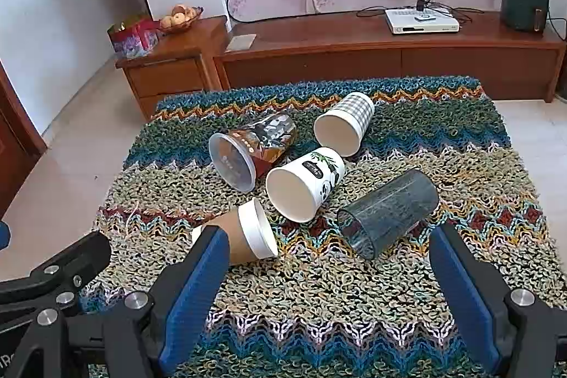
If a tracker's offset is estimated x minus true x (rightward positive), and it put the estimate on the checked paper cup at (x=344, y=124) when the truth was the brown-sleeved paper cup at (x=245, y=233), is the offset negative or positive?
Positive
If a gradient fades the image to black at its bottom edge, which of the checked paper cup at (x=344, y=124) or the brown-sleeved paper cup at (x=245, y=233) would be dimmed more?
The brown-sleeved paper cup
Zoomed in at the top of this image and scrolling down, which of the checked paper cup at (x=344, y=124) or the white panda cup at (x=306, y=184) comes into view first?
The checked paper cup
